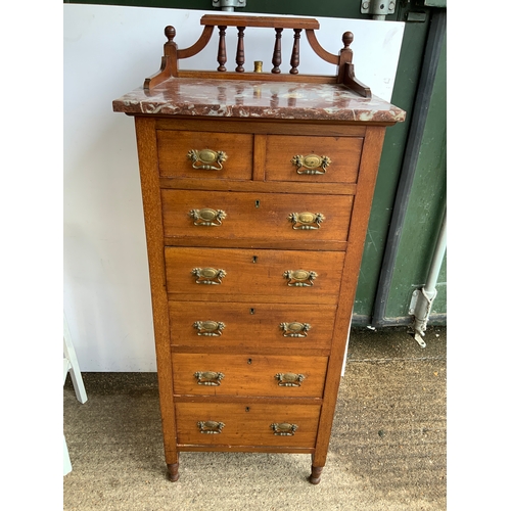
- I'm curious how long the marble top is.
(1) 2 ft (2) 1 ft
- 1
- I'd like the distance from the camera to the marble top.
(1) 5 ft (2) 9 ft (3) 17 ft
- 1
